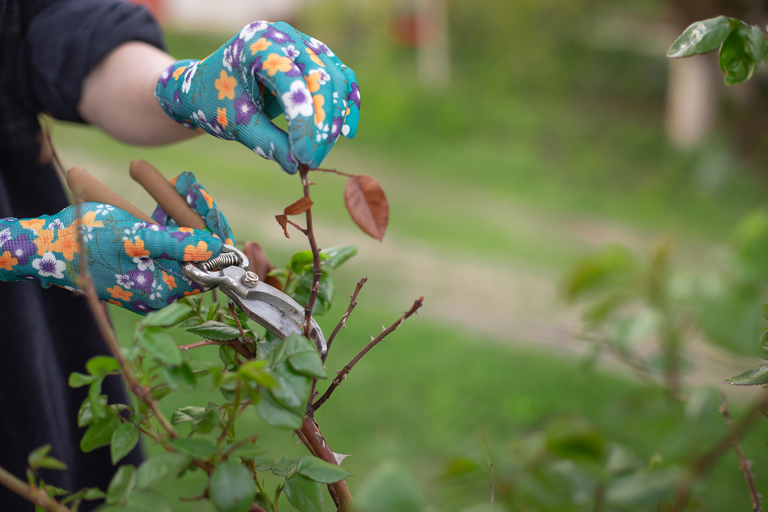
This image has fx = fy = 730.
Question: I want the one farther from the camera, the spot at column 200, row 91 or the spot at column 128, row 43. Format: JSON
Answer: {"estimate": "spot at column 128, row 43"}

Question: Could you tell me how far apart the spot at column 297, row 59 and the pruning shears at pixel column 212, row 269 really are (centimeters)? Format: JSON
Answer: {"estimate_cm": 15}

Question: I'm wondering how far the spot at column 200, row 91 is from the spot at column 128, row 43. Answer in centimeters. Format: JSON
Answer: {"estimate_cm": 15}

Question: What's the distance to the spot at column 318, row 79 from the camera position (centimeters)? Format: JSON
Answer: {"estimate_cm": 46}

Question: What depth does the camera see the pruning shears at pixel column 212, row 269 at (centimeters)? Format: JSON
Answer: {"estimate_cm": 48}

